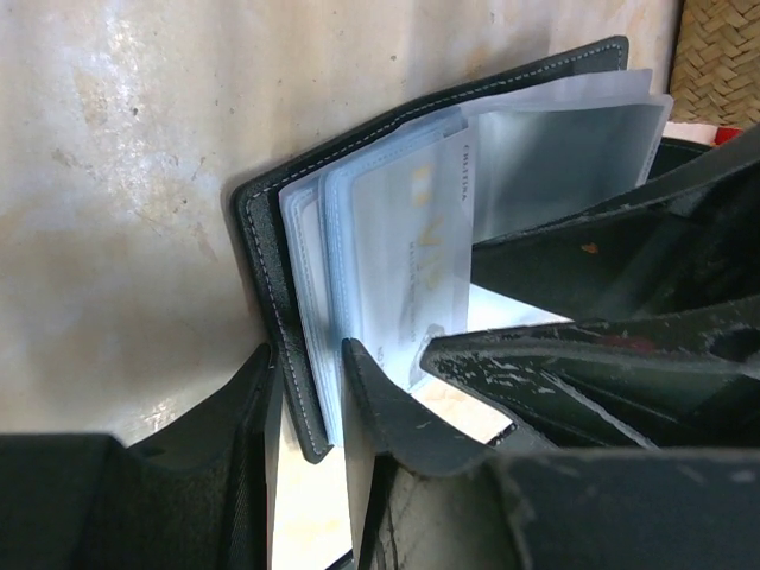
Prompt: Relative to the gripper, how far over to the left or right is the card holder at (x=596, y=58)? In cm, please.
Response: Right by 11 centimetres.

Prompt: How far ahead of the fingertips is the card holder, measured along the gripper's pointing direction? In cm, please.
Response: ~12 centimetres.

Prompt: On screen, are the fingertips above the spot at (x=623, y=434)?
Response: Yes.

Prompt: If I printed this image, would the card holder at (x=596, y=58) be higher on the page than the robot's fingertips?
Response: Yes.

